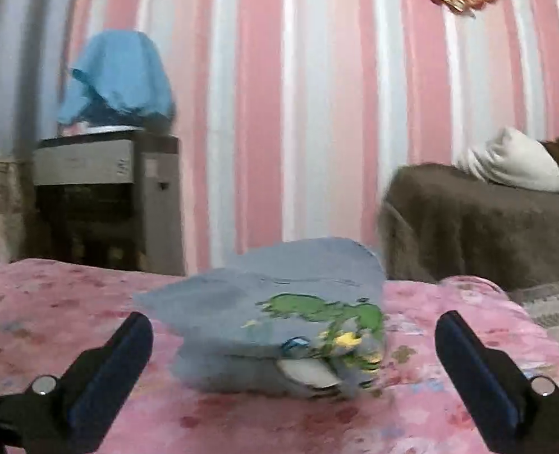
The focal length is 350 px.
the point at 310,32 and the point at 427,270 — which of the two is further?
the point at 310,32

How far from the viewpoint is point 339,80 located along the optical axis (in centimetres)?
97.1

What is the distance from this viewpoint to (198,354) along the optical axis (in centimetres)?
30.8

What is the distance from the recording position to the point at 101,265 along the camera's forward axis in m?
0.880

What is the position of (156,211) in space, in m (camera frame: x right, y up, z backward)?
(-0.340, 0.040, -0.911)

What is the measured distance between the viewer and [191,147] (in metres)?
1.070

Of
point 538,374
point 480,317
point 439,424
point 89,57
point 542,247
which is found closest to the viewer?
point 439,424

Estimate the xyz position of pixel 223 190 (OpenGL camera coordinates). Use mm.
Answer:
(-179, 115, -1084)

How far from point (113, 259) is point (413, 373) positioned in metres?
0.820

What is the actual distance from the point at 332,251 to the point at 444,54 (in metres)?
0.855

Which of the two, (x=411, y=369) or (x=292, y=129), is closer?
(x=411, y=369)

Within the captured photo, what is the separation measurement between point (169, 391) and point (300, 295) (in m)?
0.168

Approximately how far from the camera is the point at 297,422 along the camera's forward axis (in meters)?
0.254

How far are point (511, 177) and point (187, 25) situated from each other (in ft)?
3.522

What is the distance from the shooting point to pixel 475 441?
19.3cm

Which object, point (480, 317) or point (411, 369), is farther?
point (480, 317)

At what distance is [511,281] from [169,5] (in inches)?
50.14

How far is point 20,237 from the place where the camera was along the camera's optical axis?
848mm

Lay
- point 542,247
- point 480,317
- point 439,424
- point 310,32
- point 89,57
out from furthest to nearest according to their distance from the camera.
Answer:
point 310,32
point 89,57
point 542,247
point 480,317
point 439,424

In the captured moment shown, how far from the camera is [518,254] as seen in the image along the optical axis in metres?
0.506

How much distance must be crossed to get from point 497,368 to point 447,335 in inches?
1.03

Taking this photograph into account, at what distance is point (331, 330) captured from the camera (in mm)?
269

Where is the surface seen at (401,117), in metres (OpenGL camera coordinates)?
(0.371, 0.332, -0.969)
